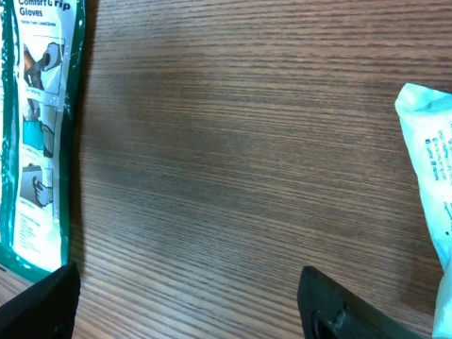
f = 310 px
How far must the fingertips go to be at the packet near 25,32, in millimeters? Use a full sentence.

From the fingertips, the distance to the packet near 25,32 comes to 225 millimeters.

